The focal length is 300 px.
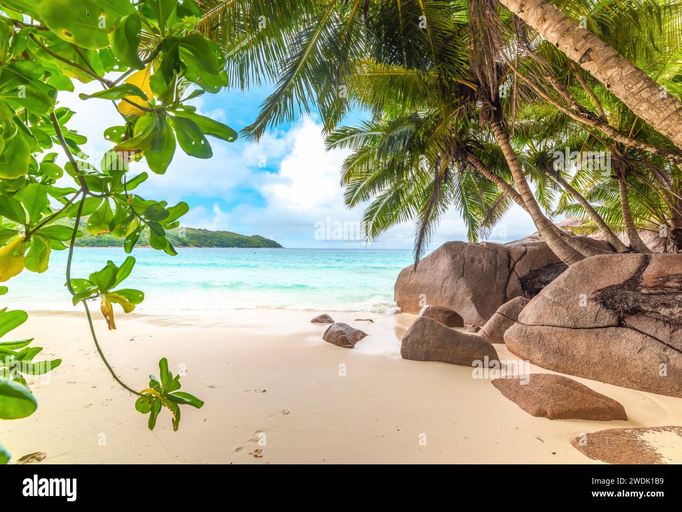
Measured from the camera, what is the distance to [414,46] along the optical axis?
15.3 feet

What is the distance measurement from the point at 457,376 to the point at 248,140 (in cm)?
432

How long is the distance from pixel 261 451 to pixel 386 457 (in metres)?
0.73

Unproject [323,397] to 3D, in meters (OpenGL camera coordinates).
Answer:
(-0.15, -1.18, -2.54)

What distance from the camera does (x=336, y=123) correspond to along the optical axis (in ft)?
19.1

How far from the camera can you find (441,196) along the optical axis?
8.64 m

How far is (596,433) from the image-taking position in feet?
6.84

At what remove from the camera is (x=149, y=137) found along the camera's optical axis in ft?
1.41

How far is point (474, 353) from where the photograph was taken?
11.2 ft

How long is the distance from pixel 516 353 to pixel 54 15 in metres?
4.71

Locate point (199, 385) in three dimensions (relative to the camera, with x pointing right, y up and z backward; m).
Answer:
(-1.27, -1.16, -2.74)

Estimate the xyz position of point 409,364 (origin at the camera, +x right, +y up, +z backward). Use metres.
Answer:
(0.78, -1.23, -3.46)

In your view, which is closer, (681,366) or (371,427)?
(371,427)

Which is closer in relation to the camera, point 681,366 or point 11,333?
point 681,366

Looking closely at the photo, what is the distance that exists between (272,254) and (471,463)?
39.5 m

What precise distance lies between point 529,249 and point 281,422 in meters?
7.43

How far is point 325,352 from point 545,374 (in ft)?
7.59

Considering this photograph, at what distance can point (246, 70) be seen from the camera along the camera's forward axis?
14.9 feet

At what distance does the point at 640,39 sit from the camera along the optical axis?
15.3 ft

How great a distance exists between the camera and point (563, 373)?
346 centimetres
